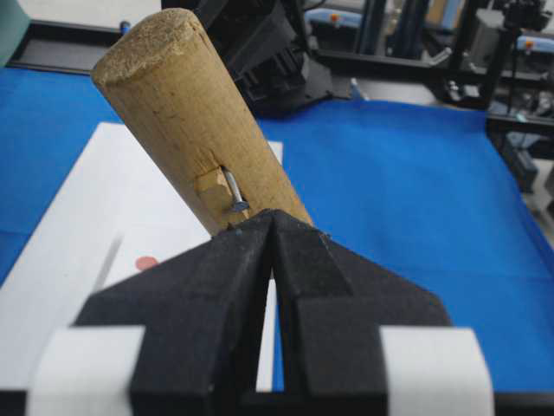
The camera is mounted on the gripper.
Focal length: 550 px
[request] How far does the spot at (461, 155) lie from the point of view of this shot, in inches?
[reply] 28.2 inches
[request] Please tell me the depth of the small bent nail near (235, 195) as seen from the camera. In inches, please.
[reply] 7.6 inches
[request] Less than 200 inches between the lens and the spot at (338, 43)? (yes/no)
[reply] yes
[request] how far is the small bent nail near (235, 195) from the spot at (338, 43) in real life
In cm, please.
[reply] 278.5 centimeters
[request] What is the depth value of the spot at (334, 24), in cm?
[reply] 276.0 centimeters
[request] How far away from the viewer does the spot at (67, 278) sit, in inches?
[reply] 4.2 inches
